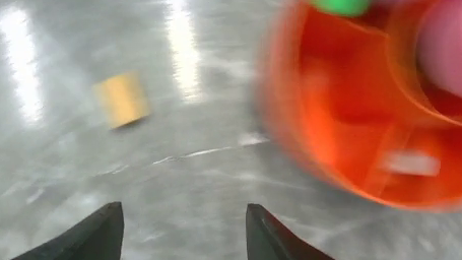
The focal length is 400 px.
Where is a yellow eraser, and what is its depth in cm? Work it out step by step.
Location: (120, 92)
Endpoints: (114, 77), (132, 122)
Size in the image = √((132 − 114)² + (122 − 77)²) = 48 px
Physical size ≈ 3.2 cm
Depth = focal length × physical size ÷ size in the image = 400 × 3.2 ÷ 48 = 26.7 cm
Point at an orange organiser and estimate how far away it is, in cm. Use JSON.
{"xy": [349, 108], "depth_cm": 23.6}
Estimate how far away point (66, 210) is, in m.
0.286
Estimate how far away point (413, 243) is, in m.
0.301
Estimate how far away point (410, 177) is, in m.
0.236
